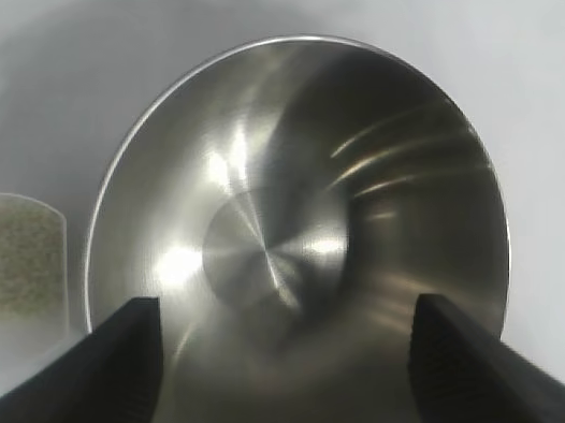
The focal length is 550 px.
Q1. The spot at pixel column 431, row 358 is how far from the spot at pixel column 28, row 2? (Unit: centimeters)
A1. 28.1cm.

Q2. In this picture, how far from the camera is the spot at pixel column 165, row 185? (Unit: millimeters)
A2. 306mm.

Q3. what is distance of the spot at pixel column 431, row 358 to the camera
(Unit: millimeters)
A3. 109mm.

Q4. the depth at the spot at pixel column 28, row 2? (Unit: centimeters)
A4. 29.3cm.

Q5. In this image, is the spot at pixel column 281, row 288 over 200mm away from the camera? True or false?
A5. True.

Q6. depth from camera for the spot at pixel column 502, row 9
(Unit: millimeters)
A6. 408mm.

